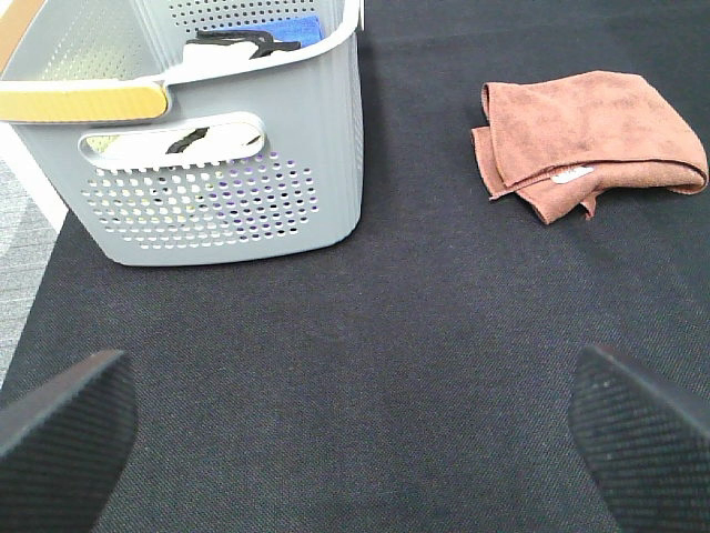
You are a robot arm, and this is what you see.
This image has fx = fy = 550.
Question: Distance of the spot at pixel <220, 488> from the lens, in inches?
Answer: The spot at pixel <220, 488> lies at roughly 13.3 inches from the camera.

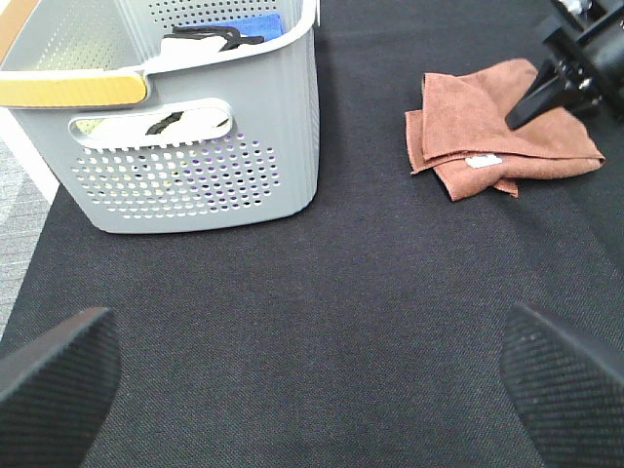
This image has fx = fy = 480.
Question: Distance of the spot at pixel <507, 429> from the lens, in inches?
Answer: The spot at pixel <507, 429> lies at roughly 12.7 inches from the camera.

